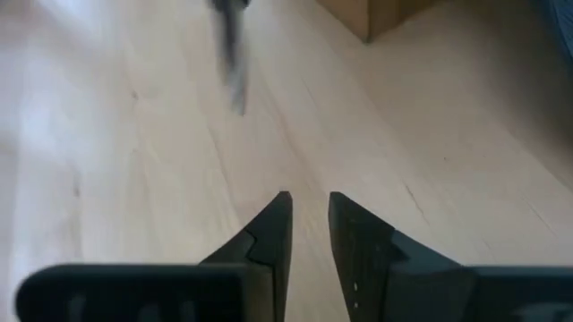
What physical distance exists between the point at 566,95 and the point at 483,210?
78mm

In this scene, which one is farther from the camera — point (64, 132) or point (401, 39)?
point (64, 132)

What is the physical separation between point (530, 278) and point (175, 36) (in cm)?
26.2

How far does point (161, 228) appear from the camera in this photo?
16.3 cm

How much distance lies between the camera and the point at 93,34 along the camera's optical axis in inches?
10.47

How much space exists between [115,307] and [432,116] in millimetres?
163

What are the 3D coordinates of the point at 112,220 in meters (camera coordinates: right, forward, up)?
(-0.105, 0.173, -0.036)

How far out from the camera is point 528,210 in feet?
0.412

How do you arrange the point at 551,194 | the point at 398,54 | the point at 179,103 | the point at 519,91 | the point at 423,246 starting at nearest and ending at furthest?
the point at 423,246 < the point at 551,194 < the point at 519,91 < the point at 398,54 < the point at 179,103

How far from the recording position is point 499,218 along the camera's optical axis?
0.127m

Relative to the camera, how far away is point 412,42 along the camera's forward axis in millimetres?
181

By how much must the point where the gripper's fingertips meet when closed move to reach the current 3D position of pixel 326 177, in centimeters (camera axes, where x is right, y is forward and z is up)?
(1.1, 4.5, 1.0)

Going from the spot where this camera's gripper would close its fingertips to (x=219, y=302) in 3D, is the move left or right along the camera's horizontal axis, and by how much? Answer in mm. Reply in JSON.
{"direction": "left", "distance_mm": 18}

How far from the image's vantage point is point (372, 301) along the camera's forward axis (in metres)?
0.069

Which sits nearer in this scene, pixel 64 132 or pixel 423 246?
pixel 423 246

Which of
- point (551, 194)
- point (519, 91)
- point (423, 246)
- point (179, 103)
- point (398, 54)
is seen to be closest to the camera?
point (423, 246)

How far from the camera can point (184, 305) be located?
0.035 metres

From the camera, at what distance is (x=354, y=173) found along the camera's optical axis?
0.152m

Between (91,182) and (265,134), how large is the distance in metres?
0.121

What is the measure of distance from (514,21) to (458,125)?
0.268ft

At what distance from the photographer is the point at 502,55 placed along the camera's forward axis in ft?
0.536

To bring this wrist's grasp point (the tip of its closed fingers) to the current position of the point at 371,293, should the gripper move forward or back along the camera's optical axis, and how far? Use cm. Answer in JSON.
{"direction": "back", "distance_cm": 4.0}

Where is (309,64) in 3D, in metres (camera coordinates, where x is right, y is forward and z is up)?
(0.016, 0.192, 0.064)

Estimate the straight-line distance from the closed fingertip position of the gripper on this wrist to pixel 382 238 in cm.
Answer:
4.1

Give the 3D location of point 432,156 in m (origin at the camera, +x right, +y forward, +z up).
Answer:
(0.075, 0.146, 0.002)

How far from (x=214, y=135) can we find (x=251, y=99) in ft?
0.110

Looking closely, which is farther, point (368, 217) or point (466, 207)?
point (466, 207)
